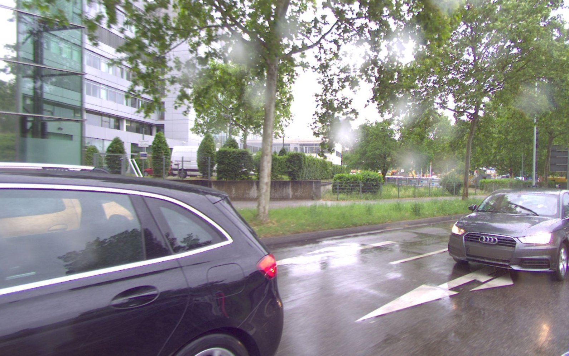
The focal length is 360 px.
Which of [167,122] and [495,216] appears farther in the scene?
[167,122]

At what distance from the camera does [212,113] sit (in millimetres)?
40205

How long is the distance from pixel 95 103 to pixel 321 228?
46679mm

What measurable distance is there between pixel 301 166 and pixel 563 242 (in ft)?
64.3

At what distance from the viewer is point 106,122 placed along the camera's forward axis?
167 feet

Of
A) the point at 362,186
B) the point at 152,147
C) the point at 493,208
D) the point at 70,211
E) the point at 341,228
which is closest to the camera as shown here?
the point at 70,211

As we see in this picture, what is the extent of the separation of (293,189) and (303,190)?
0.92m

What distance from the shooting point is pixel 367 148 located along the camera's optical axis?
41.8 metres

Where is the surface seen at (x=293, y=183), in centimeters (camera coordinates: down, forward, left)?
(33, 2348, -62)

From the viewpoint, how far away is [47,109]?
14.8 meters

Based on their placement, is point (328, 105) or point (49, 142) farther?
point (49, 142)

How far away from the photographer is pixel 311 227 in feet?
32.8

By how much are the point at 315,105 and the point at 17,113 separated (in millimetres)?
11815

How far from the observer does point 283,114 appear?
35.1m

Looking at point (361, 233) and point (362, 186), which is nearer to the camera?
point (361, 233)

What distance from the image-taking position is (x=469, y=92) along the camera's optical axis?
19619 mm

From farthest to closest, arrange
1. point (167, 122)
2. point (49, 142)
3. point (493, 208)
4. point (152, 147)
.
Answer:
point (167, 122), point (152, 147), point (49, 142), point (493, 208)

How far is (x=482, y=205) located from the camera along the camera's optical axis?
6989 millimetres

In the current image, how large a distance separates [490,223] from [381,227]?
18.9 feet

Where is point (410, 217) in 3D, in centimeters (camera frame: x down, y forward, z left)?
(141, 1302, -466)

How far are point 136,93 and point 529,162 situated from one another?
183ft

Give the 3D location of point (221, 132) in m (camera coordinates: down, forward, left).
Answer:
(-5.30, 42.72, 7.59)

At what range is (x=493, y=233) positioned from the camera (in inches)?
237
